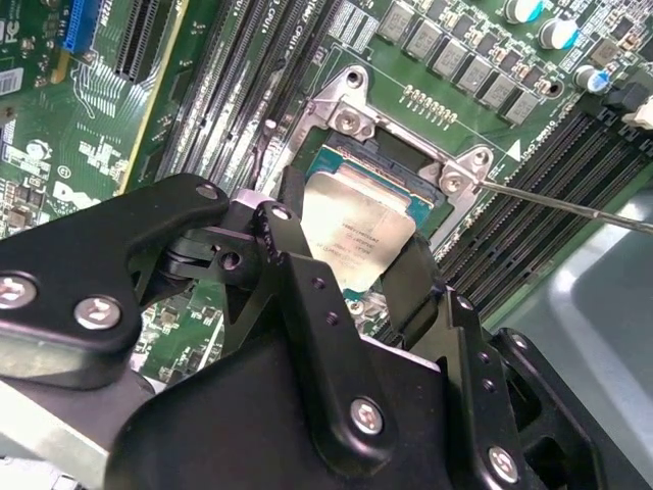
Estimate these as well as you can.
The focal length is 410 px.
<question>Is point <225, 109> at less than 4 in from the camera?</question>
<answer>no</answer>
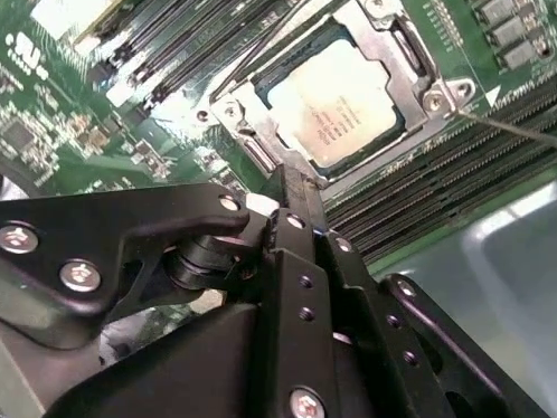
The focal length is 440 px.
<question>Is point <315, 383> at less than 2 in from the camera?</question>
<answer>no</answer>
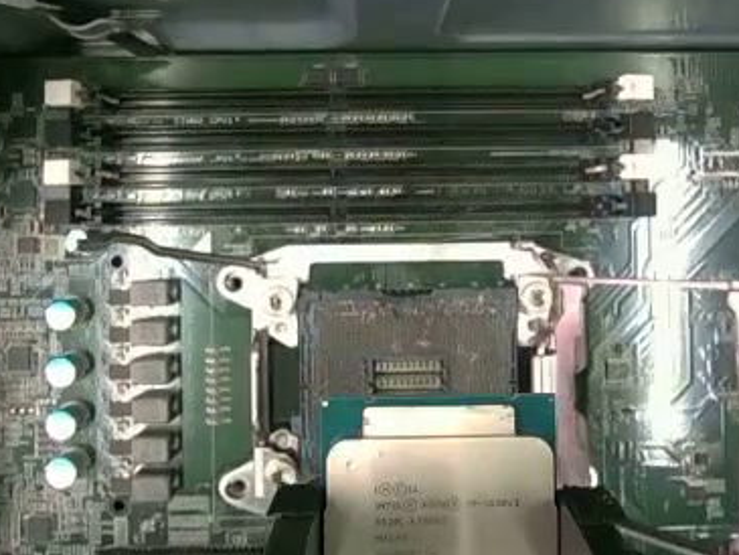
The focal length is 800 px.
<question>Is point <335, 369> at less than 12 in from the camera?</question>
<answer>yes</answer>
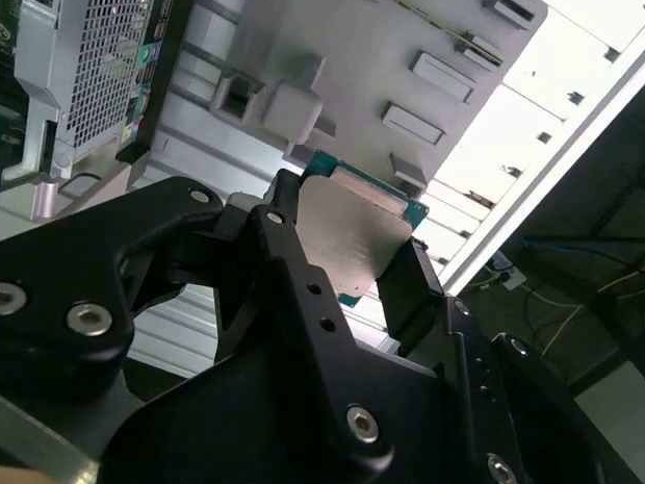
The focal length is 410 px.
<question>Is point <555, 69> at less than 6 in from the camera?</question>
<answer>no</answer>
